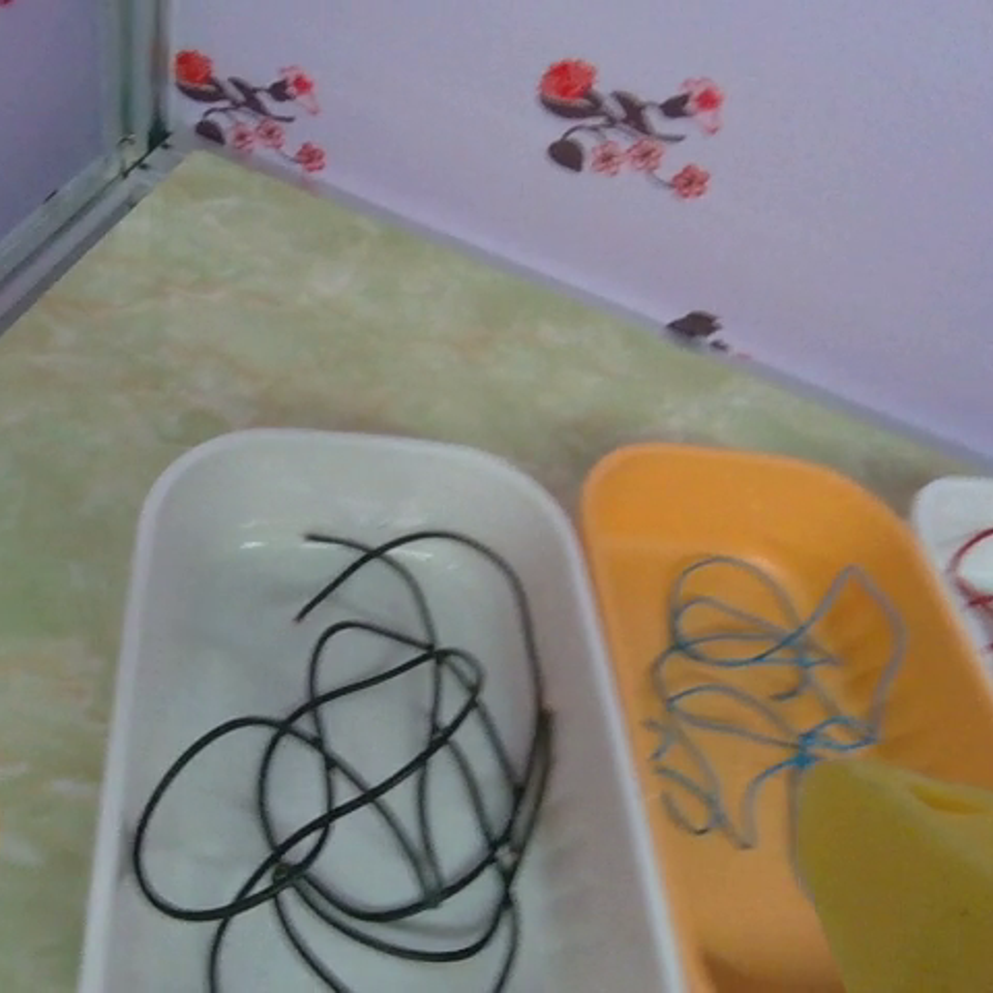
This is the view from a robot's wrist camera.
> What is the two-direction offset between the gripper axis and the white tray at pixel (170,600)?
Left 84 millimeters; down 109 millimeters.
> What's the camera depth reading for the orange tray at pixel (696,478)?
About 369 millimeters.
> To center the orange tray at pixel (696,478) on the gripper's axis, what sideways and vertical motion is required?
Right 136 millimeters; down 101 millimeters.
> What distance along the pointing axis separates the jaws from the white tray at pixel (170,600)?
About 174 millimeters.
